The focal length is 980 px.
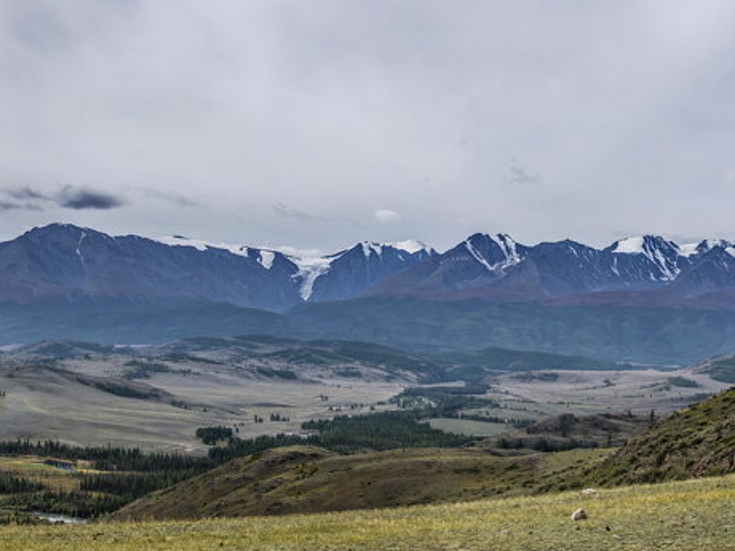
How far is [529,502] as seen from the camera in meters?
45.1

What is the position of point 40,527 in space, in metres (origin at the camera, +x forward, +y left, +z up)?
(42.04, 14.27, -11.00)

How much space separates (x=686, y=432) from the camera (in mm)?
79207

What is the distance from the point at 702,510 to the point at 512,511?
29.3ft

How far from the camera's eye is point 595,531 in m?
30.3

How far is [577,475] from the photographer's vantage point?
260 feet

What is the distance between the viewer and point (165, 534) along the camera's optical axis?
36290mm

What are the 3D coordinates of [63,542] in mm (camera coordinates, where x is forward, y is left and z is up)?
(34738, 10978, -9597)

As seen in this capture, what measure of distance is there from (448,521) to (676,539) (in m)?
11.1

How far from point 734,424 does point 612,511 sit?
42538 mm

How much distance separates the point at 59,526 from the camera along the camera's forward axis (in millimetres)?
42528

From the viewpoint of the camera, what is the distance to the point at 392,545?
2985 centimetres

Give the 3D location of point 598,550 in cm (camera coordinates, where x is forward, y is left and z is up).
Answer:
(2652, -620, -741)

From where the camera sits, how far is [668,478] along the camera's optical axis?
203 feet

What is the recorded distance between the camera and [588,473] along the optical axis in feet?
256
